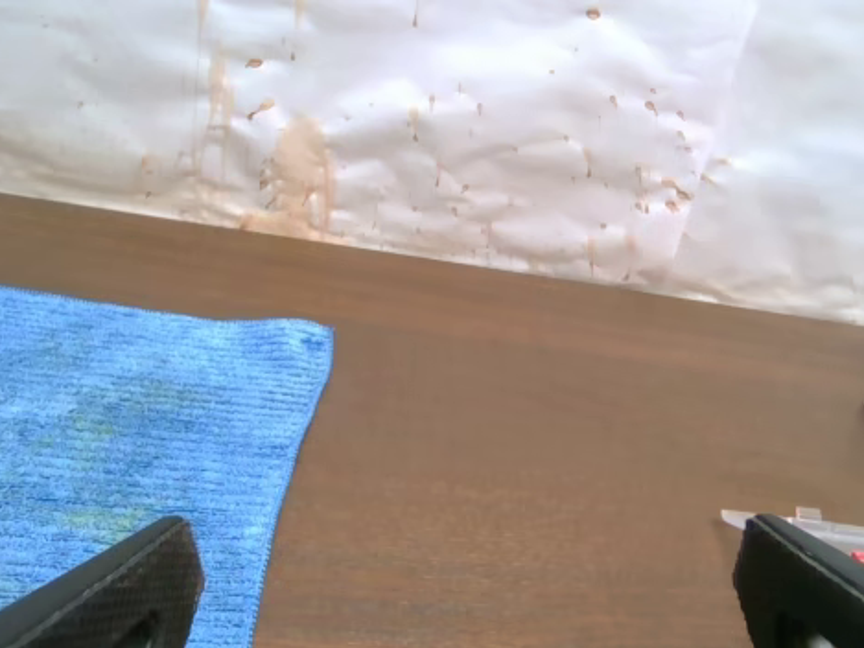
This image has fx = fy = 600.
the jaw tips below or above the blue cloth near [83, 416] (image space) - Below.
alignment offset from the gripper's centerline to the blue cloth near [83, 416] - Left: 8.8 in and down: 4.7 in.
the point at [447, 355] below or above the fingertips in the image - Above.
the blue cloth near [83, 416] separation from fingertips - 12.6 in.
